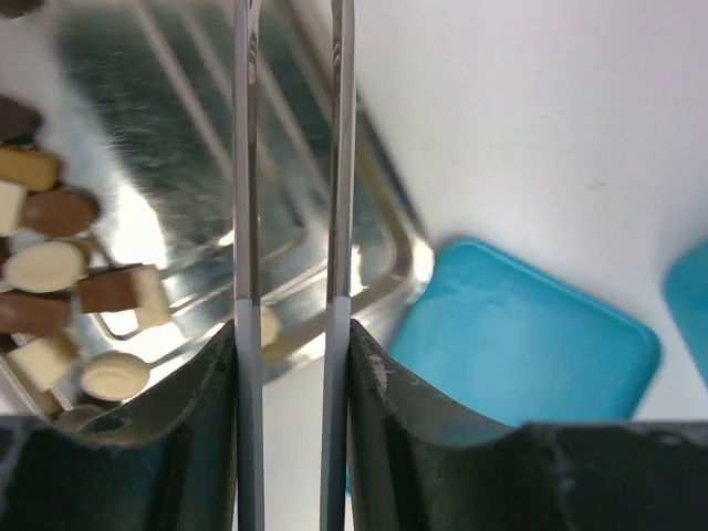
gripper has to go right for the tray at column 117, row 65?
No.
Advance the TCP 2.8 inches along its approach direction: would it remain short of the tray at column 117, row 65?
Yes.
